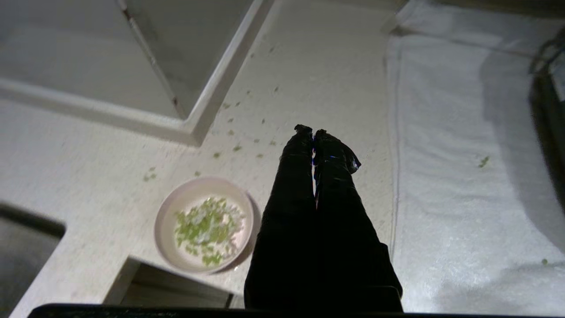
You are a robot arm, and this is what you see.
the bowl depth from viewpoint:
40.8 cm.
width (the bowl):
12.5 cm.
